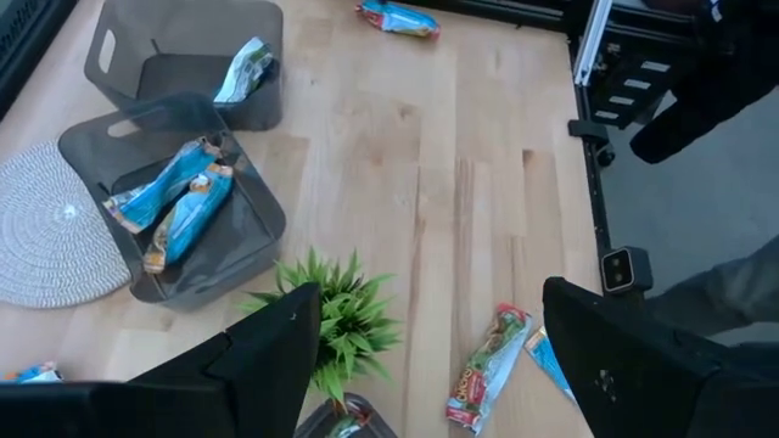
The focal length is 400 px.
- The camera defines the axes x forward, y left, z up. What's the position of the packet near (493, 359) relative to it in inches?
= (15.7, -4.0, -5.5)
